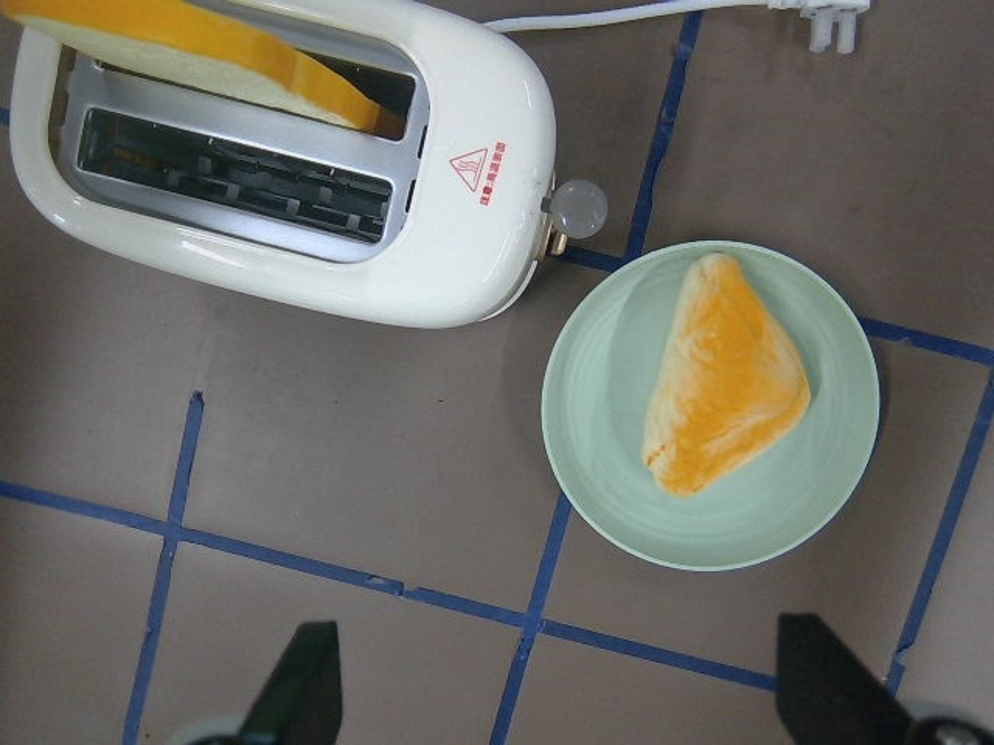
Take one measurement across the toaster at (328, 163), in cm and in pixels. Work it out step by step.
Real span ≈ 21.6 cm
Edge pixels: (14, 163), (552, 163)
Span in pixels = 552 - 14 = 538 px
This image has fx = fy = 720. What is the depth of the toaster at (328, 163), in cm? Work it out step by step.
Distance from the camera = focal length · real span / span in pixels = 720 · 21.6 / 538 = 28.9 cm
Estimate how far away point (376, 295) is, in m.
0.29
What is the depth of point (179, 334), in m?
0.46
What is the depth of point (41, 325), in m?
0.46
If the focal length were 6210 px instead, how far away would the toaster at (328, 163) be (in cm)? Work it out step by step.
Distance from the camera = focal length · real span / span in pixels = 6210 · 21.6 / 538 = 249.3 cm
